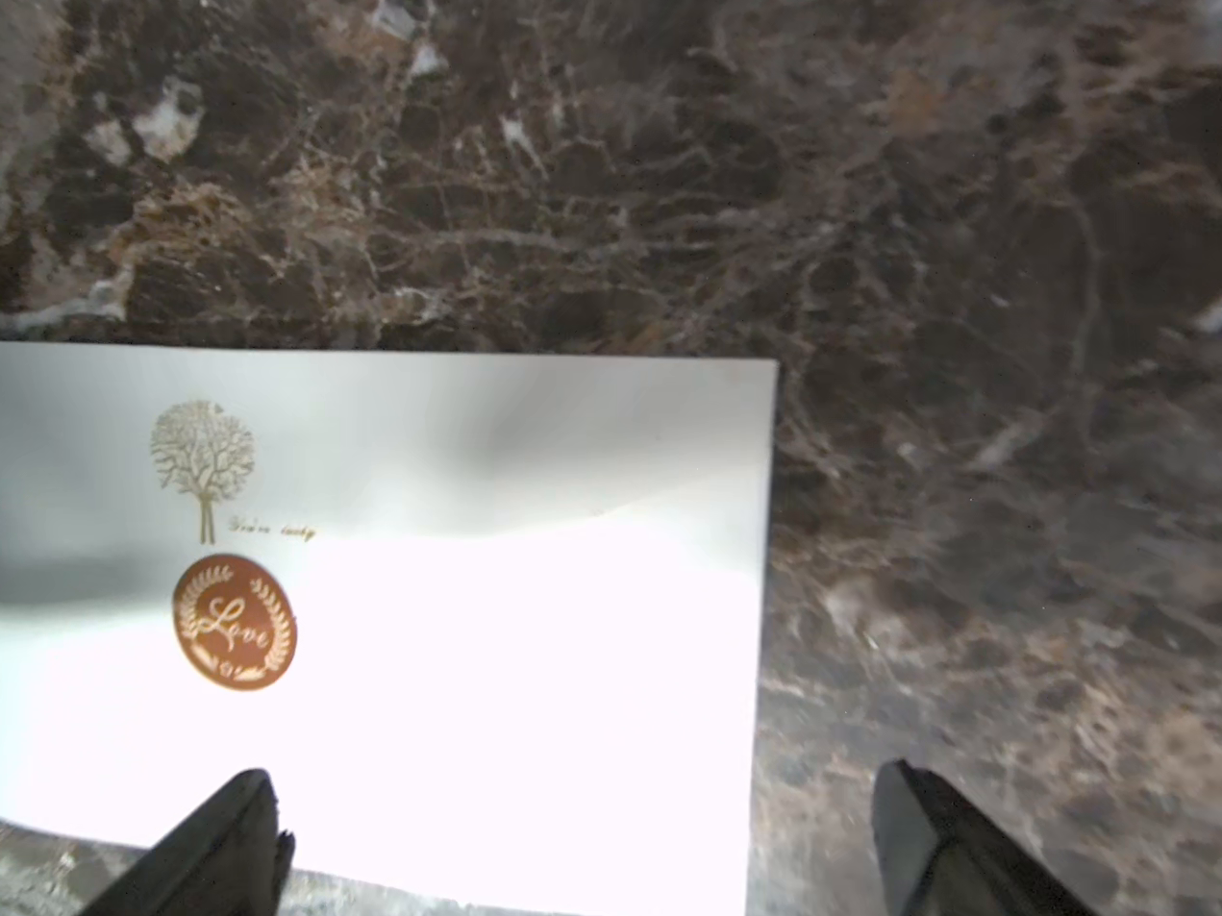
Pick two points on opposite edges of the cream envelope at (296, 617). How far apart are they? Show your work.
Actual size ≈ 10.3 cm
Opposite edges: (291, 829), (303, 353)
Apparent size = √((303 − 291)² + (829 − 353)²) = 476 px
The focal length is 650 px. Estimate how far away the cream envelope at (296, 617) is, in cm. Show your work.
Distance = focal length × actual size ÷ apparent size = 650 × 10.3 ÷ 476 = 14.1 cm
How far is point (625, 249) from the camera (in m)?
0.121
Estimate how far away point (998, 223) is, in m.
0.109
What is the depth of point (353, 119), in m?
0.127
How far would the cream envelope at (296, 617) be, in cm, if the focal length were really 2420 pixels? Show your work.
Distance = focal length × actual size ÷ apparent size = 2420 × 10.3 ÷ 476 = 52.4 cm
